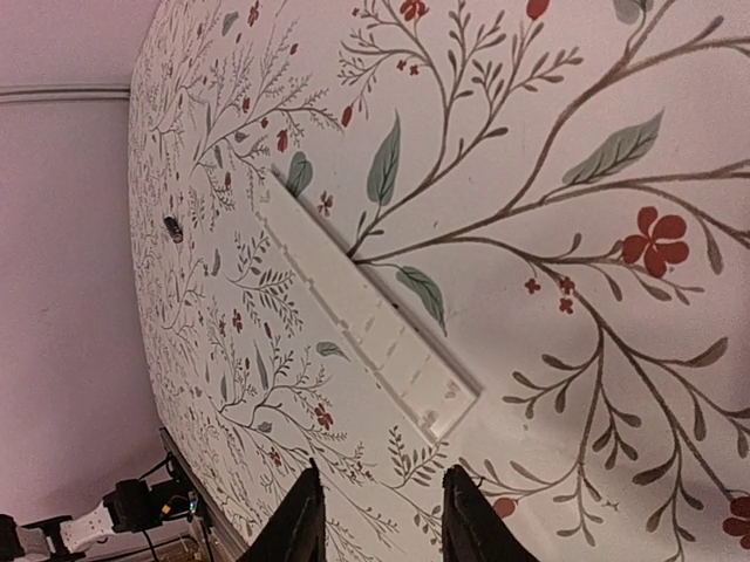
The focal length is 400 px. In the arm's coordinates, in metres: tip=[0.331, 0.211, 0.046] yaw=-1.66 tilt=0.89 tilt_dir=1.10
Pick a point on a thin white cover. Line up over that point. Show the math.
Thin white cover: pixel (365, 322)
Spot straight below the gripper: (474, 428)
Error right in the image ≈ -0.053 m
Error up in the image ≈ 0.026 m
Image right, in the arm's axes = (cos(yaw), sin(yaw)) = (cos(-1.66), sin(-1.66)) = (-0.089, -0.996)
Image up, in the arm's axes = (-sin(yaw), cos(yaw)) = (0.996, -0.089)
Move = error right · image right + error up · image up = -0.053 · (-0.089, -0.996) + 0.026 · (0.996, -0.089) = (0.031, 0.050) m
New position = tip + move = (0.331, 0.211) + (0.031, 0.050) = (0.362, 0.261) m
Distance to move = √(0.031² + 0.050²) = 0.059 m
Already lined up (within 0.02 m)? 0.059 ≥ 0.02, so no
